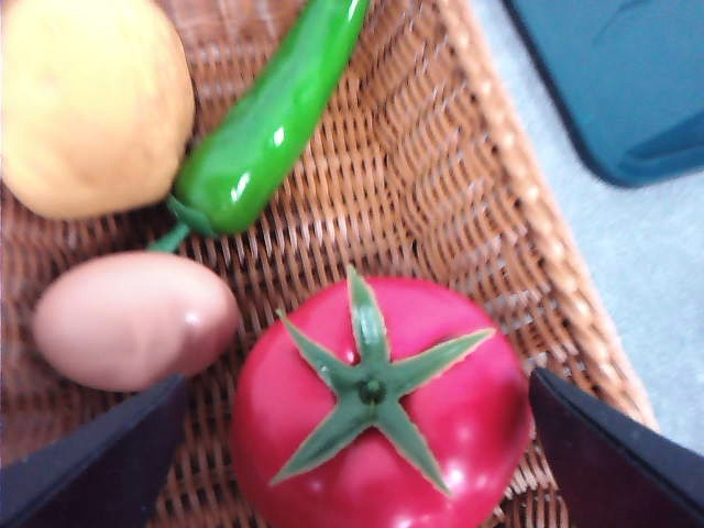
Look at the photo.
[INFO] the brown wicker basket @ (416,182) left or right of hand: right
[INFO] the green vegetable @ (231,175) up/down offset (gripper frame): up: 3.8 centimetres
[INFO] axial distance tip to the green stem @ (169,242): 6.5 centimetres
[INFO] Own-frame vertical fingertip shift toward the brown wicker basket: up
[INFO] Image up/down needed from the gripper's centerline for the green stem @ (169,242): up
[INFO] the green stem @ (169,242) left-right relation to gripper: left
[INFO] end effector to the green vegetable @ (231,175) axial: 7.2 centimetres
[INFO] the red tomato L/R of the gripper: right
